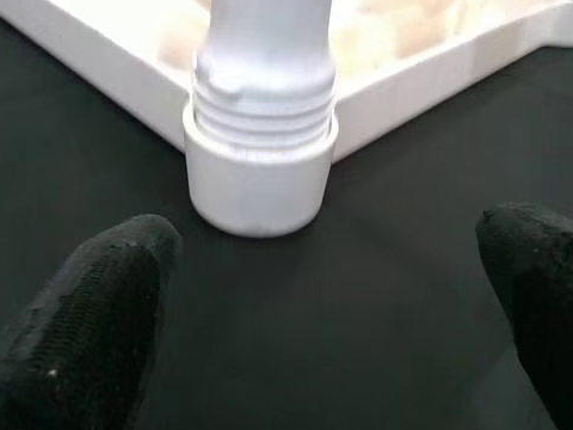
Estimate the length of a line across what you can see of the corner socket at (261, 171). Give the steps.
Real size ~ 4.8 cm
Edges: (188, 165), (327, 177)
Apparent size = sqrt((327 - 188)**2 + (177 - 165)**2) = 140 px
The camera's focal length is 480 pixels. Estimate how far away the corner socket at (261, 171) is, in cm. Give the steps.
Distance from the camera = focal length * real size / apparent size = 480 * 4.8 / 140 = 16.5 cm
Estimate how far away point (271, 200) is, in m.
0.16
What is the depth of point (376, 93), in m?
0.20
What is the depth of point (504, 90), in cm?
30.0
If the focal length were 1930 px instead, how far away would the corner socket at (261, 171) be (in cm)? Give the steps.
Distance from the camera = focal length * real size / apparent size = 1930 * 4.8 / 140 = 66.2 cm
